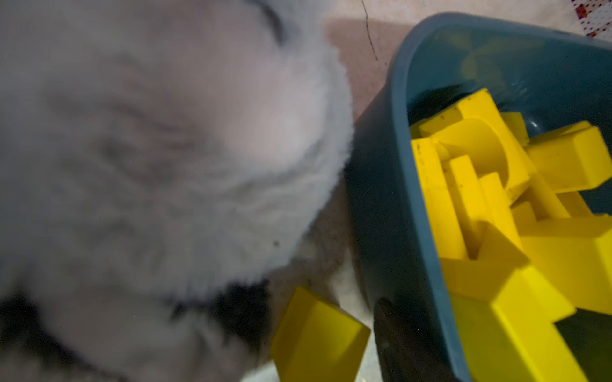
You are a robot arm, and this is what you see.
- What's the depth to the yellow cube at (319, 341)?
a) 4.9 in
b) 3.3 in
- b) 3.3 in
